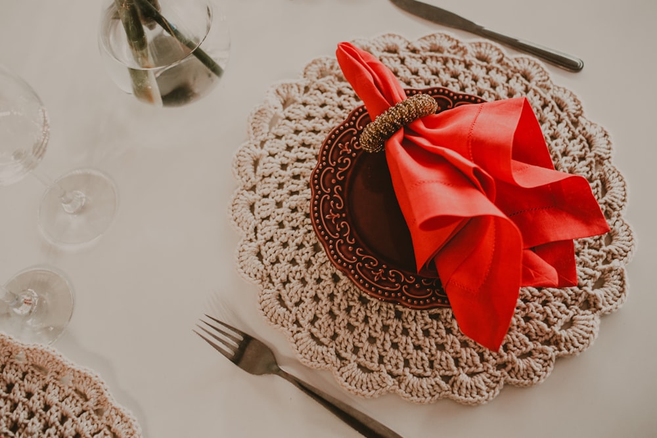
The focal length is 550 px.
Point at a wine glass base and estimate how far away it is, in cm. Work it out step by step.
Position in the image: (73, 215)
Endpoints: (45, 236), (110, 179)
Size in pixels = √((110 − 45)² + (236 − 179)²) = 86 px
Real size ≈ 8.5 cm
Depth = focal length × real size ÷ size in pixels = 550 × 8.5 ÷ 86 = 54.4 cm
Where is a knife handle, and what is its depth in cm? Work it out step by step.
Position in the image: (535, 50)
Endpoints: (477, 30), (583, 67)
Size in pixels = √((583 − 477)² + (67 − 30)²) = 112 px
Real size ≈ 11.3 cm
Depth = focal length × real size ÷ size in pixels = 550 × 11.3 ÷ 112 = 55.5 cm
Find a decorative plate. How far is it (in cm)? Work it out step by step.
Position in the image: (370, 213)
Endpoints: (356, 108), (384, 299)
Size in pixels = √((384 − 356)² + (299 − 108)²) = 193 px
Real size ≈ 16.6 cm
Depth = focal length × real size ÷ size in pixels = 550 × 16.6 ÷ 193 = 47.3 cm
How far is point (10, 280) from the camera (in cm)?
52.9
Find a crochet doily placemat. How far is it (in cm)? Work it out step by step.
Position in the image: (394, 328)
Endpoints: (240, 184), (624, 295)
Size in pixels = √((624 − 240)² + (295 − 184)²) = 400 px
Real size ≈ 36.0 cm
Depth = focal length × real size ÷ size in pixels = 550 × 36.0 ÷ 400 = 49.5 cm
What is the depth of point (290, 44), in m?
0.580
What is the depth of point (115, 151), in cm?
55.6
